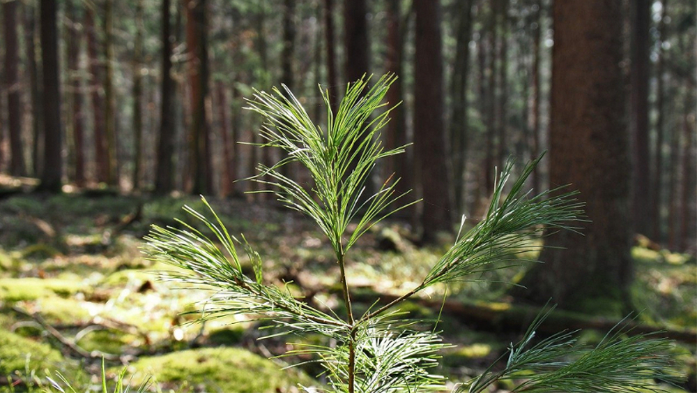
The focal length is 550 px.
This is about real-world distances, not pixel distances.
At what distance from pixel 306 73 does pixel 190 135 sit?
36.0ft

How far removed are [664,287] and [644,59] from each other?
10.2m

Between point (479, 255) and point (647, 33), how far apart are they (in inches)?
755

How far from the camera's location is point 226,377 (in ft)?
10.8

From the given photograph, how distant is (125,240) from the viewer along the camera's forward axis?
8.98 m

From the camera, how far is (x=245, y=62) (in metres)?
20.1

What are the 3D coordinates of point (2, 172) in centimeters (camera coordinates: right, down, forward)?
(-1536, -108, 2422)

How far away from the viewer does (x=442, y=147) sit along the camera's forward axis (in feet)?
38.0

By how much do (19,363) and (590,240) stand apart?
224 inches

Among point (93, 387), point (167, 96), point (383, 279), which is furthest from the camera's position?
point (167, 96)

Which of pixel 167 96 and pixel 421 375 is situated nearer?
pixel 421 375

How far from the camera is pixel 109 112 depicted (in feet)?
54.1

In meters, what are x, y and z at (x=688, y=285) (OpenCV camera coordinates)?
(6.74, 1.77, 10.80)

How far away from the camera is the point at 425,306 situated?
6152 mm

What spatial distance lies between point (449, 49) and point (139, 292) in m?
24.9

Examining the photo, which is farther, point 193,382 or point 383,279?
point 383,279

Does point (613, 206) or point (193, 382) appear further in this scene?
point (613, 206)

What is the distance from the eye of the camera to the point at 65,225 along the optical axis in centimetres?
1027

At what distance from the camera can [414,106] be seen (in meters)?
11.6

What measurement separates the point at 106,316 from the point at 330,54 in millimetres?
10927

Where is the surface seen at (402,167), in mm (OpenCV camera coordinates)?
(1711, -927, 17281)

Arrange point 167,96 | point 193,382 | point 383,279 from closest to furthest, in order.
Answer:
1. point 193,382
2. point 383,279
3. point 167,96

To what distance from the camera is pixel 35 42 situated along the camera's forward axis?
19.9m
